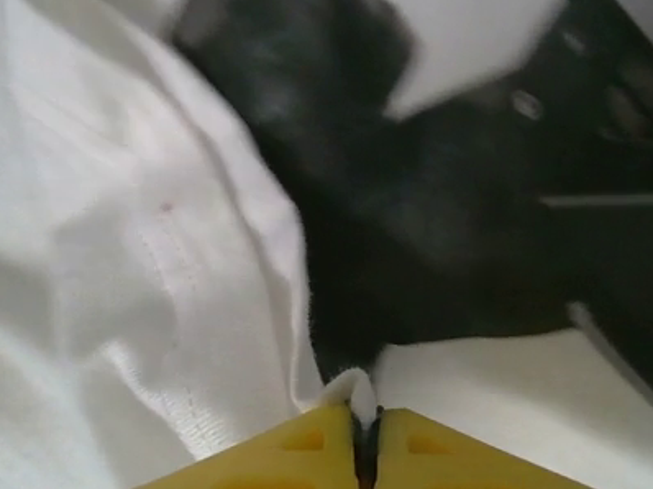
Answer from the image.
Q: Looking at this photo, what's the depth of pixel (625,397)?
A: About 9.0 centimeters.
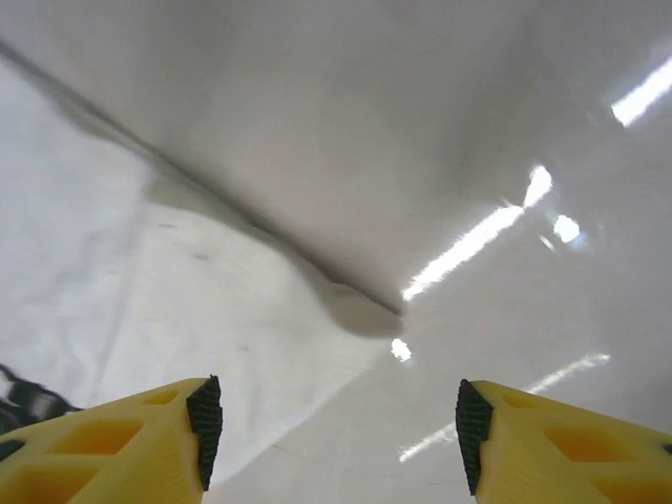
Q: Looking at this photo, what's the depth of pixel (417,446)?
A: About 19.4 centimeters.
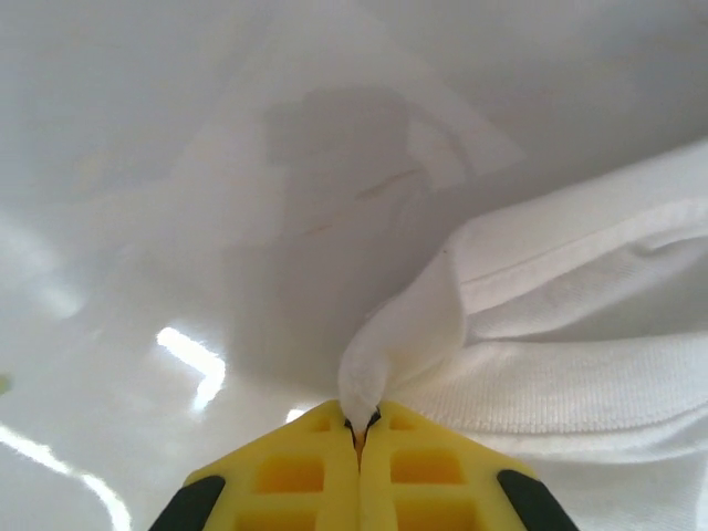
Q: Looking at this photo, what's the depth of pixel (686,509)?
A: About 10.7 centimeters.
